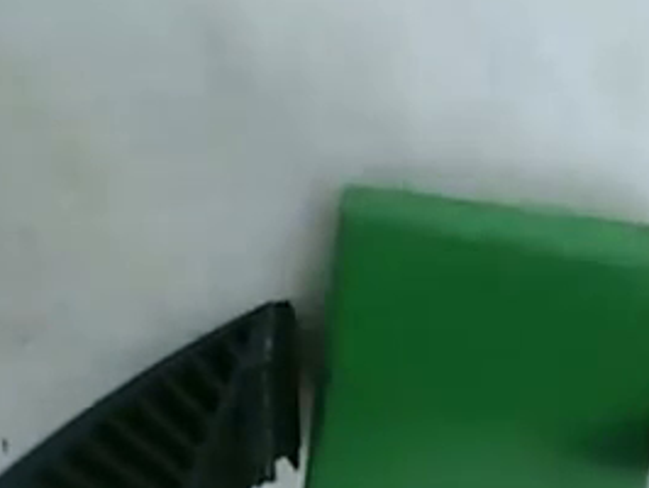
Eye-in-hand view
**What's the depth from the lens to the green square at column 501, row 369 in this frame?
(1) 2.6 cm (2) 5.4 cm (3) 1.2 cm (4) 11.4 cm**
(4)

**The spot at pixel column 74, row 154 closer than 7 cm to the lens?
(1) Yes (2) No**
(2)

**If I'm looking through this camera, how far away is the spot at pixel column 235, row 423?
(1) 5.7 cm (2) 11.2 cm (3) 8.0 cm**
(2)

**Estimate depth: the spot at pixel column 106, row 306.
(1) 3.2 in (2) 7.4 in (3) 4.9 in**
(3)

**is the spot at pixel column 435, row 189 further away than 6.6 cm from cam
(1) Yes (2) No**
(1)

